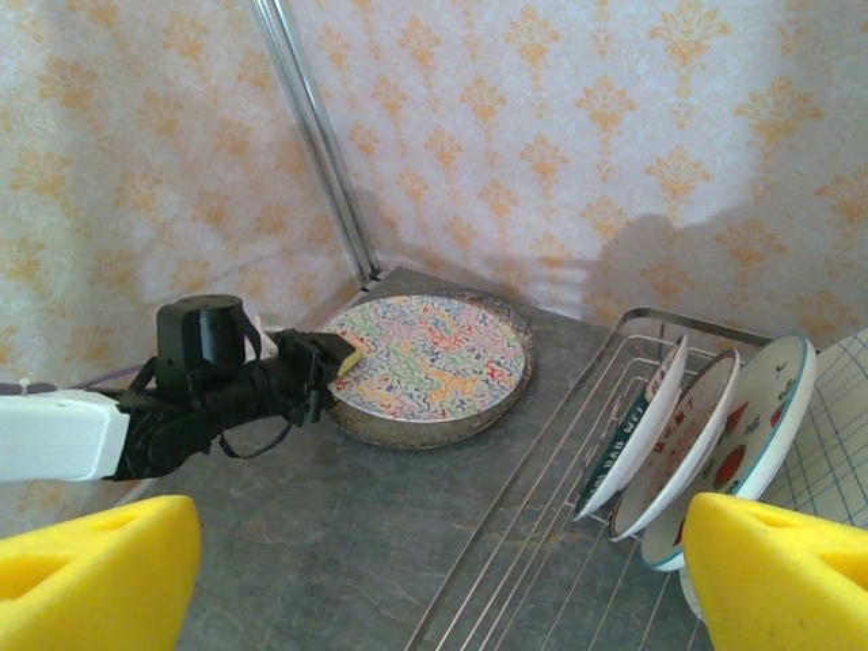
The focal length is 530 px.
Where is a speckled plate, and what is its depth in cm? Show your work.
Pixel: (448, 362)
Opposite edges: (348, 374), (532, 363)
Apparent size = √((532 - 348)² + (374 - 363)²) = 184 px
True size ≈ 21.7 cm
Distance = focal length × true size / apparent size = 530 × 21.7 / 184 = 62.5 cm
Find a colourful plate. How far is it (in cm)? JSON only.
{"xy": [776, 383], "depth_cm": 39.9}
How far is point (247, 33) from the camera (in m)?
0.67
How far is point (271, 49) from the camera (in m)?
0.69
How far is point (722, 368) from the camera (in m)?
0.41
